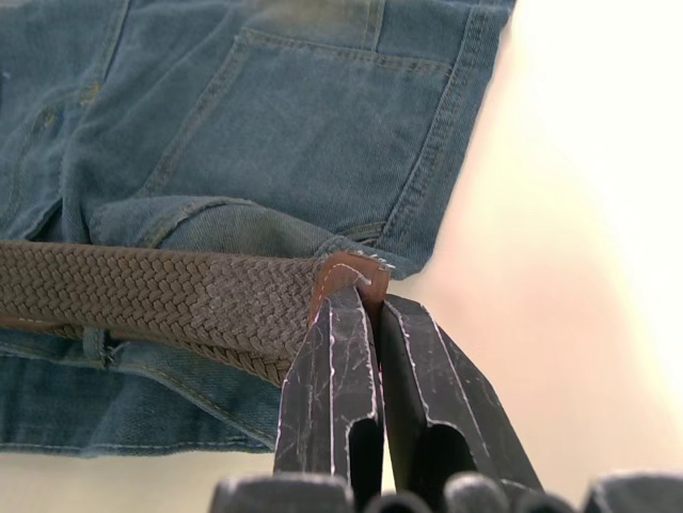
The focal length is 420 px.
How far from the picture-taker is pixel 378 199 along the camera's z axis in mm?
210

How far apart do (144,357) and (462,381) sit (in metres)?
0.136

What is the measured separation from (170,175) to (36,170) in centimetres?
8.1

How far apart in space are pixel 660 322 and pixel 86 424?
0.244m

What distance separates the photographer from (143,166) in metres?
0.235

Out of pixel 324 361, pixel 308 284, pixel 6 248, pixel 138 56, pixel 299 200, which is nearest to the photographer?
pixel 324 361

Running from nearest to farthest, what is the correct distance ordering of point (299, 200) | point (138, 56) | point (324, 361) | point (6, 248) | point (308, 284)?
point (324, 361)
point (308, 284)
point (6, 248)
point (299, 200)
point (138, 56)

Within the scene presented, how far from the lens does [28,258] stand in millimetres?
157

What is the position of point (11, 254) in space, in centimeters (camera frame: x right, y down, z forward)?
(-12.8, -0.1, 16.0)

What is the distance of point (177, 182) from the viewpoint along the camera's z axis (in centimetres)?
22.8

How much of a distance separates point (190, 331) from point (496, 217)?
15.2 cm

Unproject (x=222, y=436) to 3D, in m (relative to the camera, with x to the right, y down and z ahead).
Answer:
(-0.044, 0.067, 0.155)

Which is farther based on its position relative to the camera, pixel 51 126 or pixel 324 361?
pixel 51 126

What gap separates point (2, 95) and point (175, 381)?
0.248 m

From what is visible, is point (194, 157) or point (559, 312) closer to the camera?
point (559, 312)

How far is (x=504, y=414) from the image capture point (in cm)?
6.3

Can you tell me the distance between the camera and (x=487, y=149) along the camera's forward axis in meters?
0.226

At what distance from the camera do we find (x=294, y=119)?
24.1 centimetres

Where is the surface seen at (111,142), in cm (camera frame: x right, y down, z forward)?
(-13.4, -6.6, 24.1)

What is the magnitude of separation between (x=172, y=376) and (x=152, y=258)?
4.8 cm

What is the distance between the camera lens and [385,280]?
0.095 m

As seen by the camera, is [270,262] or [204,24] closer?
[270,262]

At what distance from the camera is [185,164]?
0.767ft
